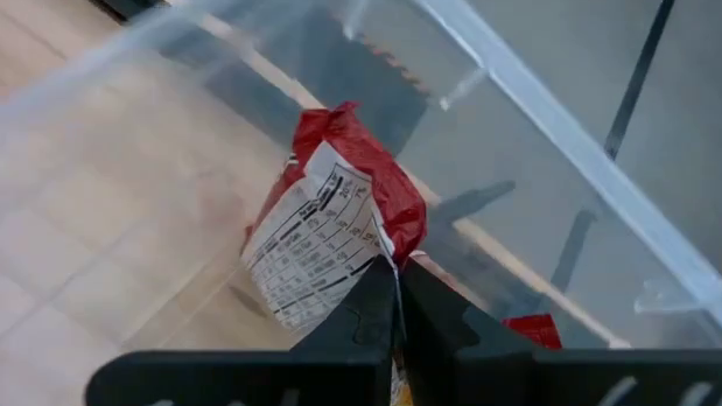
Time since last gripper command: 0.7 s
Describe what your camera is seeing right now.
Black gripper fingers are reaching into a clear plastic bin and touching or holding a crinkled red and white packet with a printed label.
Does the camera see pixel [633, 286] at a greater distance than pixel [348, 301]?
Yes.
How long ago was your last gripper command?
My last gripper command was 0.7 s ago.
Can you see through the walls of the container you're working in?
Yes, its walls are see-through.
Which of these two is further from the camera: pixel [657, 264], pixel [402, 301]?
Pixel [657, 264].
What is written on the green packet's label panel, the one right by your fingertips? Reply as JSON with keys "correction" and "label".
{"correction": "the packet is red and white, not green", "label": "dark printed rows resembling a nutrition table, too blurry to read"}
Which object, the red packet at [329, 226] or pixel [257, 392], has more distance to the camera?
The red packet at [329, 226].
